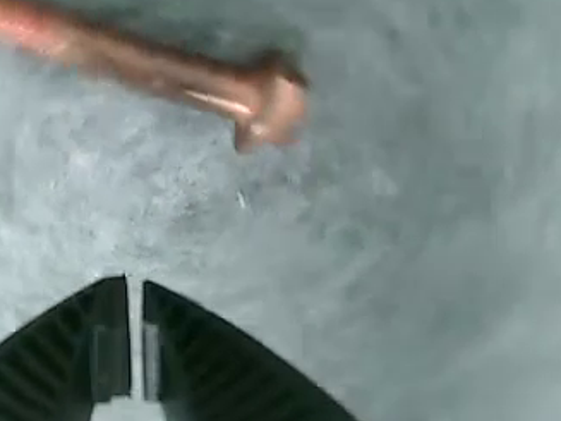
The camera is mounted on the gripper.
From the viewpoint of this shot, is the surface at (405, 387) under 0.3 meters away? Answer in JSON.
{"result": true}
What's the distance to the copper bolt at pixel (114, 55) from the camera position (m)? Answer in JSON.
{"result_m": 0.145}
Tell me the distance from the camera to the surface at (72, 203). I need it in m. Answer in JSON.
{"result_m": 0.164}
